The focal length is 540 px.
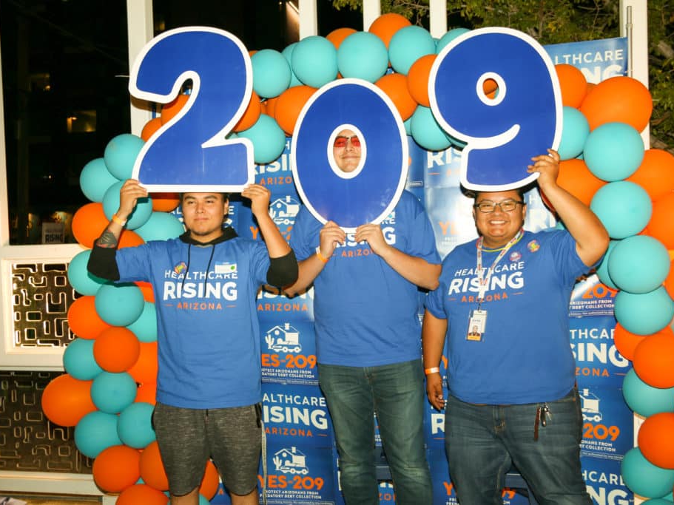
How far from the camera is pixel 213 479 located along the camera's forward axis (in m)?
2.85

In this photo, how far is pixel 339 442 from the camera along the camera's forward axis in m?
2.42

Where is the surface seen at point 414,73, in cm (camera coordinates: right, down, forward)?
(37, -84, 251)

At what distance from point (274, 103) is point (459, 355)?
1647 mm

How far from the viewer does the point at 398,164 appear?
2369 millimetres

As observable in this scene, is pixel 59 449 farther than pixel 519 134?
Yes

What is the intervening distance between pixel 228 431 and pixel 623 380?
1944 millimetres

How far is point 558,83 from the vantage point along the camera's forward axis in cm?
222

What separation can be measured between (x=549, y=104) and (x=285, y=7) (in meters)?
8.57

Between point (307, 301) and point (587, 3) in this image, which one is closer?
point (307, 301)

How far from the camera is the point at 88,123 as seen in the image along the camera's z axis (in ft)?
73.8

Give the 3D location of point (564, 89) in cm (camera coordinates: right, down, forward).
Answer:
(105, -76, 246)

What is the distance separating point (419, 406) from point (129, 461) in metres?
1.57

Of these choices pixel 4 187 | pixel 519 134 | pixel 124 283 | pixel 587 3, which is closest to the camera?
pixel 519 134

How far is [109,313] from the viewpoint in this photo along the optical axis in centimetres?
273

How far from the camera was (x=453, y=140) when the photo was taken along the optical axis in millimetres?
2543

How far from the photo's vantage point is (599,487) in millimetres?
2740

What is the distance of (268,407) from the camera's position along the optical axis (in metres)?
3.14

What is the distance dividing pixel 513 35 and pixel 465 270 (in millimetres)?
1032

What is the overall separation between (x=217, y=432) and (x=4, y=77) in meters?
4.21

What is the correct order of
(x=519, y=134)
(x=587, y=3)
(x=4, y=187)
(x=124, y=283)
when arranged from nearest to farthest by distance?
(x=519, y=134), (x=124, y=283), (x=4, y=187), (x=587, y=3)

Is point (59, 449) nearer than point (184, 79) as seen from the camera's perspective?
No

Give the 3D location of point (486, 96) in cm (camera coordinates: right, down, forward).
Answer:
(68, -71, 243)
